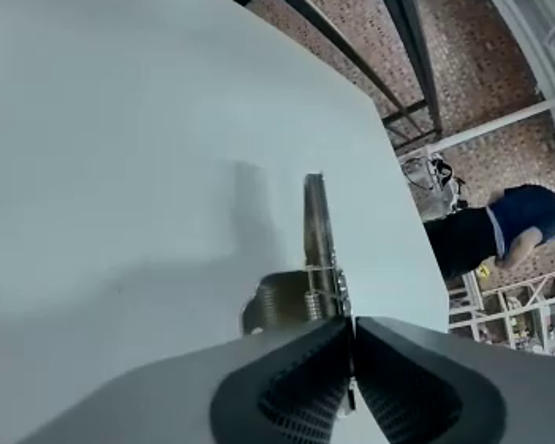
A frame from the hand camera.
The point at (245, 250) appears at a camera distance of 15.4 cm.
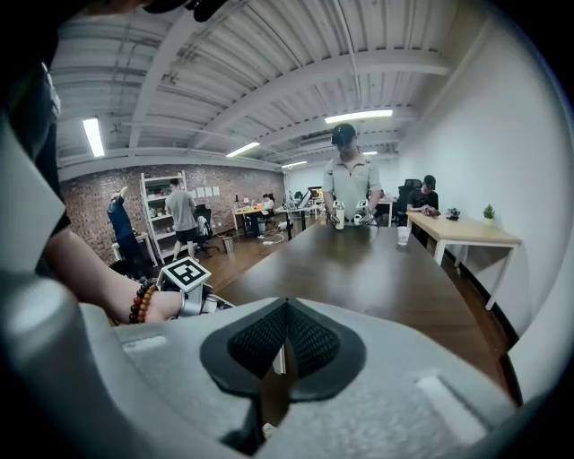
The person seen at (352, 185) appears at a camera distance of 102.3 cm.
